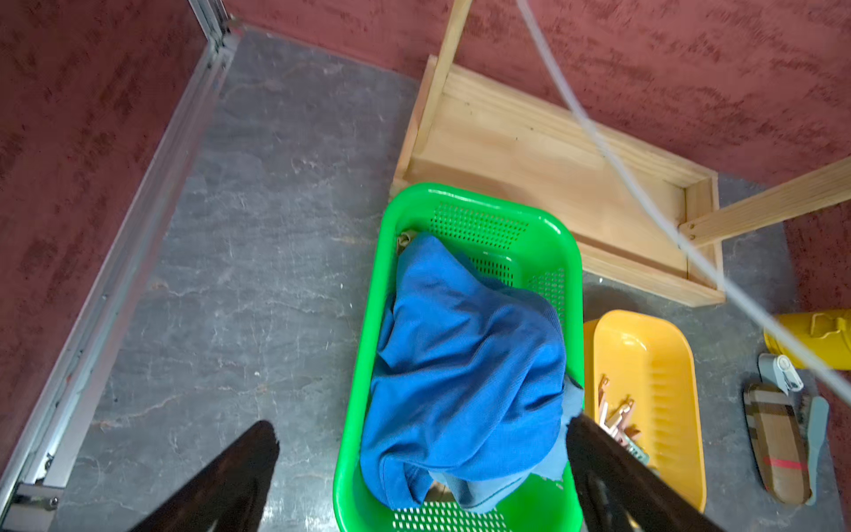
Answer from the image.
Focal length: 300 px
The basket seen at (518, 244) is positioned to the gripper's right.
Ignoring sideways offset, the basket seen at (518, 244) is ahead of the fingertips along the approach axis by 13.9 in.
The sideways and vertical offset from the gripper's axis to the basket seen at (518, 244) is 5.8 in to the right and 3.6 in down.
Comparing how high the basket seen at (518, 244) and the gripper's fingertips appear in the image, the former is higher.
